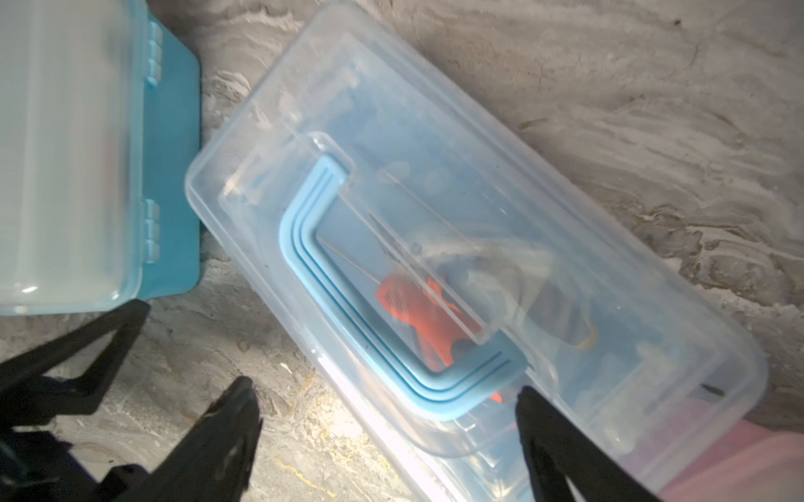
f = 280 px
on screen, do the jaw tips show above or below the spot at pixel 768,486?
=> Above
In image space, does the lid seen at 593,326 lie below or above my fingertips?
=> Above
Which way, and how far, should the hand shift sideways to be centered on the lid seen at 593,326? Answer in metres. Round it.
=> 0.16 m to the right
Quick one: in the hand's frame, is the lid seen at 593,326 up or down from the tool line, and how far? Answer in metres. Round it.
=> 0.06 m down
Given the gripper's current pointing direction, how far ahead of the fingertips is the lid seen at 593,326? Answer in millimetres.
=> About 110 mm
